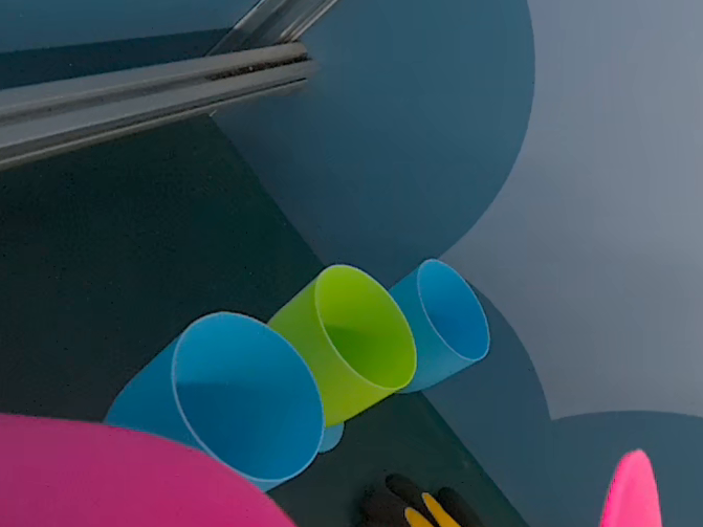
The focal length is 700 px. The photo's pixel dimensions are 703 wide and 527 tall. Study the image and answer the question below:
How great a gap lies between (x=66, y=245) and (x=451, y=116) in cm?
33.6

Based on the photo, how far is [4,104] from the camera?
1.609 ft

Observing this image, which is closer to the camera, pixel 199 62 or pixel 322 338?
pixel 322 338

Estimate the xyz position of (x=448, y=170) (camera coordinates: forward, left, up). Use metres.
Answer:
(0.729, -0.102, 0.086)

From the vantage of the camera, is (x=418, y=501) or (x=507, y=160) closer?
(x=418, y=501)

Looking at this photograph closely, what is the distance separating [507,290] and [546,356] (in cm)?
8.3

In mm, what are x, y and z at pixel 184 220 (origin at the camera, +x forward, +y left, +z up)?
(657, 124, 31)

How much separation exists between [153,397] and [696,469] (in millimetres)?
616

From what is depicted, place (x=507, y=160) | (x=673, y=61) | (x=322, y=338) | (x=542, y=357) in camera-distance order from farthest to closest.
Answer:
1. (x=542, y=357)
2. (x=507, y=160)
3. (x=673, y=61)
4. (x=322, y=338)

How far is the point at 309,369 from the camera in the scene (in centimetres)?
40.1

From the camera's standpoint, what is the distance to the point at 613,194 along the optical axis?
0.662 meters

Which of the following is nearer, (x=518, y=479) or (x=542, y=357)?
(x=542, y=357)

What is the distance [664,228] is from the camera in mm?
650

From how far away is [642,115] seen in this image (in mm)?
626

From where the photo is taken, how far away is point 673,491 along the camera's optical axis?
0.742 metres

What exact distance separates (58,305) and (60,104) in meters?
0.118

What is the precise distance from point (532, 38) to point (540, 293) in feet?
0.800

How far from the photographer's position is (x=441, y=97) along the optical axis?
706 mm

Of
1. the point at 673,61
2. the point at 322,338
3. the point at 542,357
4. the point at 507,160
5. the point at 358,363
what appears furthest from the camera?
the point at 542,357

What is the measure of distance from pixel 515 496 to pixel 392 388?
464mm

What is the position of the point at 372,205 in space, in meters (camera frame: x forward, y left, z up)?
(0.778, -0.029, 0.054)

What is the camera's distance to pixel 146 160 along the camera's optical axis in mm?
662

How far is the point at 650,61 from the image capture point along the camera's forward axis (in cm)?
60.7
